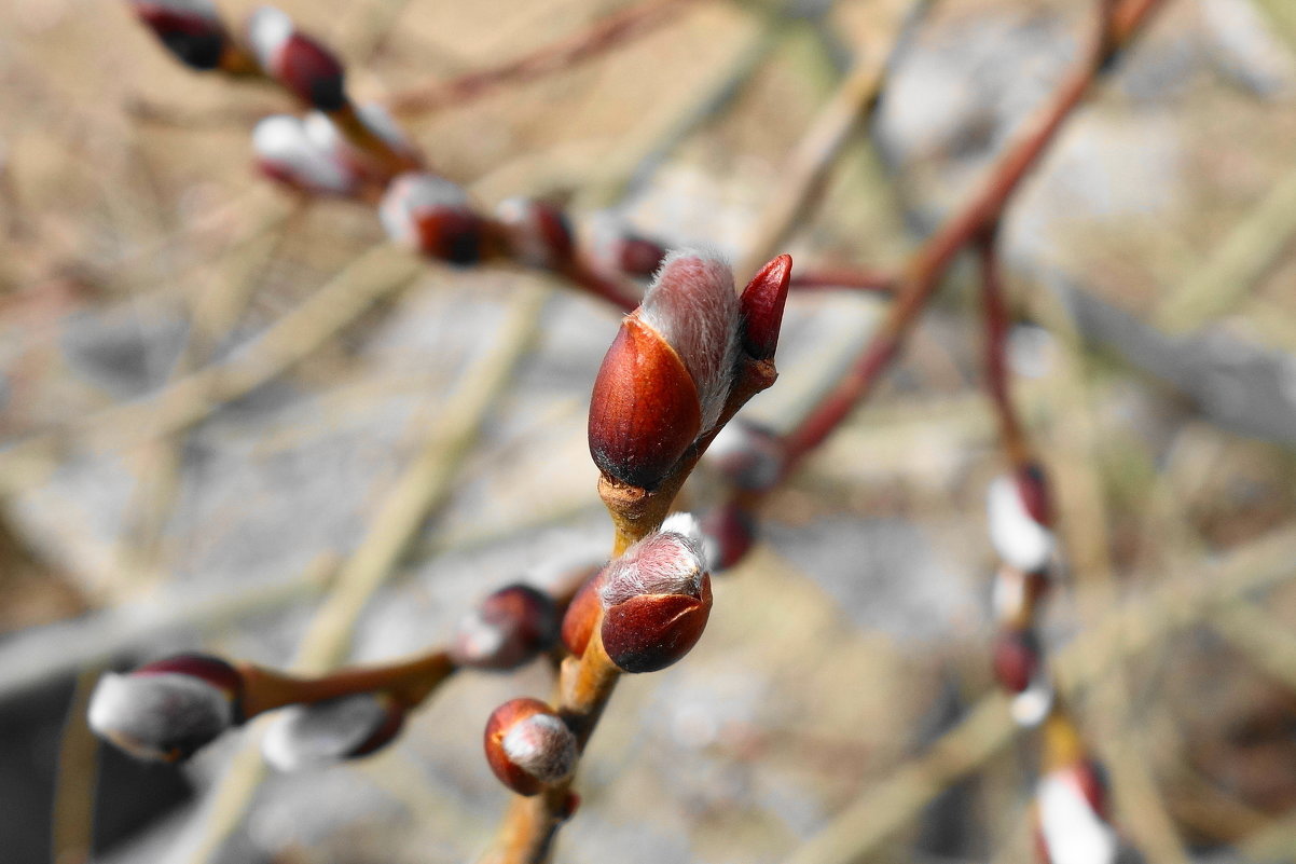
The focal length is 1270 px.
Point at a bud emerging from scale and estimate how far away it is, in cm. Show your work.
Location: (665, 371)
Opposite edges: (618, 480), (714, 257)
Span in pixels = sqrt((714 - 618)^2 + (480 - 257)^2) = 243 px
Physical span ≈ 1.3 cm
Distance = focal length * physical span / span in pixels = 1270 * 1.3 / 243 = 6.8 cm
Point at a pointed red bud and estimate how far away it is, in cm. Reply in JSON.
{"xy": [656, 599], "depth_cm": 7.1}
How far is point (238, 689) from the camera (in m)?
0.106
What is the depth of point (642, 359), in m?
0.069
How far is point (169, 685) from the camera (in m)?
0.102
